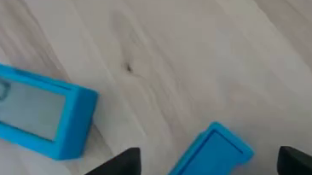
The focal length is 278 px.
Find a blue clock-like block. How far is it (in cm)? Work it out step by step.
Location: (27, 114)
Edge pixels: (19, 143), (38, 74)
Size in pixels = √((38 − 19)² + (143 − 74)²) = 72 px
True size ≈ 3.4 cm
Distance = focal length × true size / size in pixels = 278 × 3.4 / 72 = 13.1 cm
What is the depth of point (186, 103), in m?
0.126
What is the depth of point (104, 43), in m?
0.139
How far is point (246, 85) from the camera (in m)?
0.120
